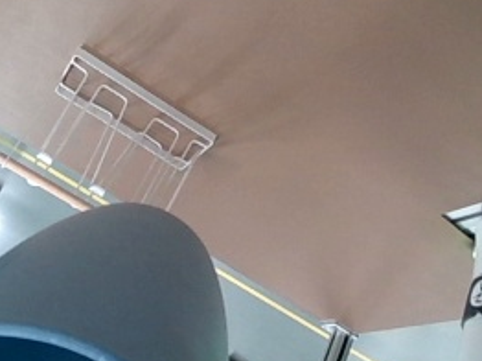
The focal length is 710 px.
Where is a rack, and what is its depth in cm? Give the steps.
Position in the image: (131, 128)
Edges: (64, 104), (186, 183)
Span in pixels = sqrt((186 - 64)^2 + (183 - 104)^2) = 145 px
Real span: about 23.0 cm
Depth = focal length * real span / span in pixels = 710 * 23.0 / 145 = 112.6 cm
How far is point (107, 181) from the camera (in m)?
1.273
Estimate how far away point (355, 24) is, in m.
0.740
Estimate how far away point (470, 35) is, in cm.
69.4
